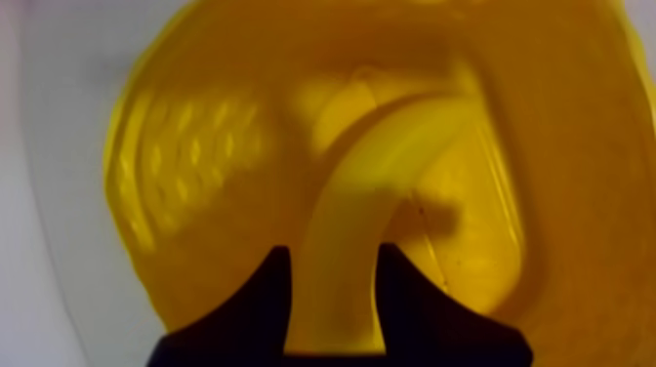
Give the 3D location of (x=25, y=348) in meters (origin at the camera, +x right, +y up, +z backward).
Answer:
(-0.376, -0.203, -0.325)

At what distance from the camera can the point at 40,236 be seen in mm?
297

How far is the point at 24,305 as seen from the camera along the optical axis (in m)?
0.317

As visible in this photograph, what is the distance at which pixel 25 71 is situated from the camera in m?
0.283

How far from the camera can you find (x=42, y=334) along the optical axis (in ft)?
1.039

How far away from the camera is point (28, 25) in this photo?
273mm

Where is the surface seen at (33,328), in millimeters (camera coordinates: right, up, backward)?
(-345, -167, -319)

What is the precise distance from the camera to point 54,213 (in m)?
0.288

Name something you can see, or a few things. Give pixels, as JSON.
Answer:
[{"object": "banana", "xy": [390, 166]}]

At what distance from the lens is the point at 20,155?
0.298 metres

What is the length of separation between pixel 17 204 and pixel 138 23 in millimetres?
250

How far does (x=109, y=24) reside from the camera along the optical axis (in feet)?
0.801
